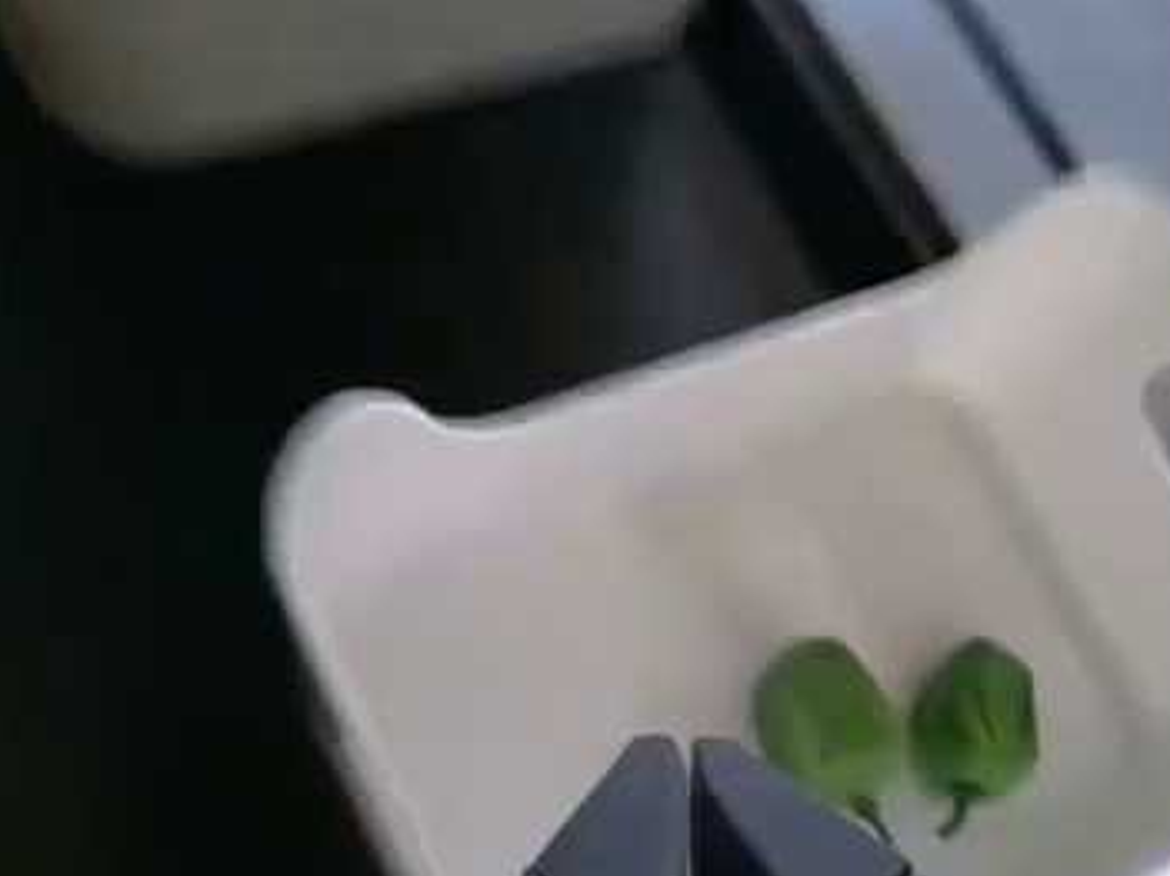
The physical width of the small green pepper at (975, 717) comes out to 0.032m.
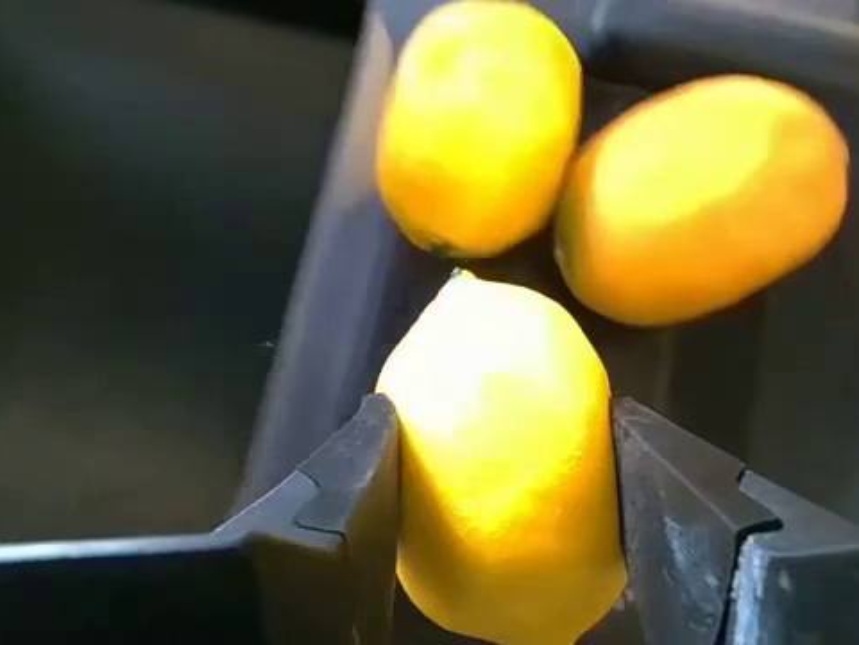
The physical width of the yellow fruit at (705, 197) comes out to 0.074m.
